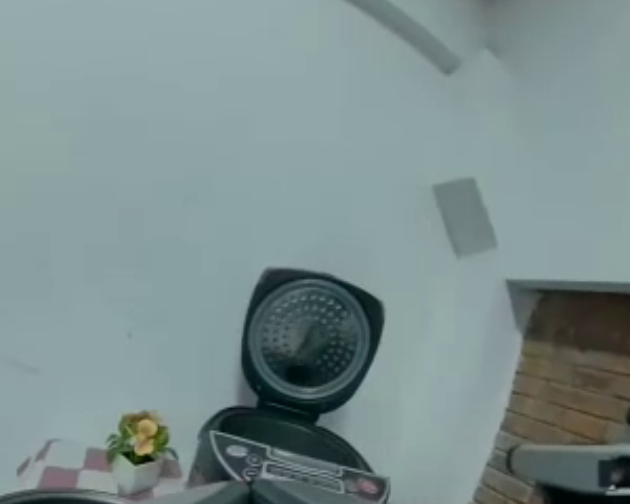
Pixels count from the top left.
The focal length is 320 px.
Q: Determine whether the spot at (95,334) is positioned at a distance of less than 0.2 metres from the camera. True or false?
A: False.
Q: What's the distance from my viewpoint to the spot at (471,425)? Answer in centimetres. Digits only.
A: 78.5
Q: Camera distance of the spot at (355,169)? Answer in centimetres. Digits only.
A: 85.0
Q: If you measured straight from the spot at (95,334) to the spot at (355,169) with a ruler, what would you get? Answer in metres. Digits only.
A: 0.725
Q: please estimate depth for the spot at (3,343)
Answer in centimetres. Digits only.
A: 40.2
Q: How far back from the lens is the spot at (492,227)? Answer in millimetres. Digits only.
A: 890
